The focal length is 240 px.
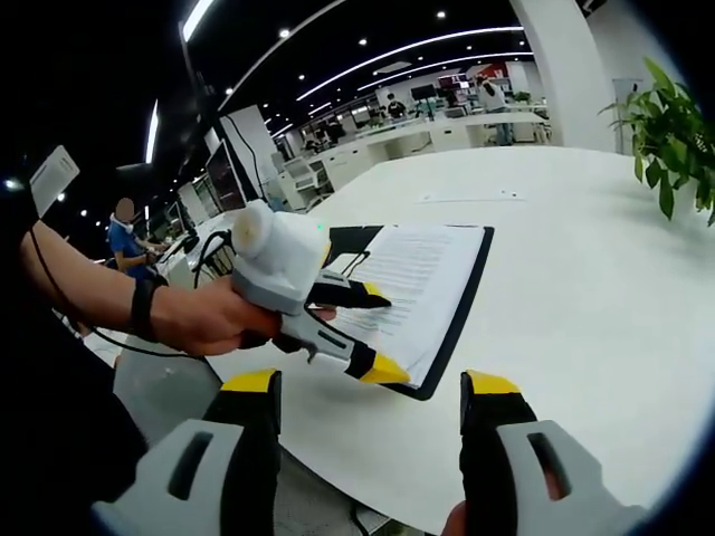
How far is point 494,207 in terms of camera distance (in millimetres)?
438

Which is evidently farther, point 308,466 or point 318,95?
point 318,95

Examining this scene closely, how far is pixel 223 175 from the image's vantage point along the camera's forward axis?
609 millimetres

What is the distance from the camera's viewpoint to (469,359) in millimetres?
220

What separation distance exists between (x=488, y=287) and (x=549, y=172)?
1.719 ft

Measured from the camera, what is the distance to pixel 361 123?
16.430ft

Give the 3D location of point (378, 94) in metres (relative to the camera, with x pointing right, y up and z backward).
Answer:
(0.305, 4.489, -4.675)

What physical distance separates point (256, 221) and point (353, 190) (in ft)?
2.661

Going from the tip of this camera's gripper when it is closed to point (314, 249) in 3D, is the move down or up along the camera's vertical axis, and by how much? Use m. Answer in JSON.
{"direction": "up", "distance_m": 0.079}

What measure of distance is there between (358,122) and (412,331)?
6065 millimetres

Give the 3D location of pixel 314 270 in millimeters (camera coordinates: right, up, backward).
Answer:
(-39, 2, -175)

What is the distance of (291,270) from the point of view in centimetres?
16.7

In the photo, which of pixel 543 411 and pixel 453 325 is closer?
pixel 543 411

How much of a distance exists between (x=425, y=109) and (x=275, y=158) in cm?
370.5

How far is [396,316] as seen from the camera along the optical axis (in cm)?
29.3

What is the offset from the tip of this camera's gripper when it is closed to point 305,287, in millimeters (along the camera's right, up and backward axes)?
(-49, 51, -48)

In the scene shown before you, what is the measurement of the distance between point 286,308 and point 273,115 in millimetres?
5965

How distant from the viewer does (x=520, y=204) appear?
40.9 centimetres

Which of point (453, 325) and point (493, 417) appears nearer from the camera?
point (493, 417)

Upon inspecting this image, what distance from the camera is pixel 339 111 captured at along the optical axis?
4.821 meters

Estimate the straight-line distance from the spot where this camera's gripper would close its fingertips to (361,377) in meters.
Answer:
0.084

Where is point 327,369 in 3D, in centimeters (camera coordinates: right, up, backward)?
(-4.7, -11.9, -27.6)

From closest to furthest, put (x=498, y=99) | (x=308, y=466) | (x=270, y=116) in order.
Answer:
1. (x=308, y=466)
2. (x=498, y=99)
3. (x=270, y=116)

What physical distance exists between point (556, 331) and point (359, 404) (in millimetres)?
232

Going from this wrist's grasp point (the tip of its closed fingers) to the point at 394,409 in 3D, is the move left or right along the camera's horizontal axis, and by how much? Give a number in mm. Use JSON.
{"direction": "right", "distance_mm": 25}

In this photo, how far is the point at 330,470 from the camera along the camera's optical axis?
16.8 cm

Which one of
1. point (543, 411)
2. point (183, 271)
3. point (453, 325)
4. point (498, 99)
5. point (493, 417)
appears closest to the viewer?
point (493, 417)
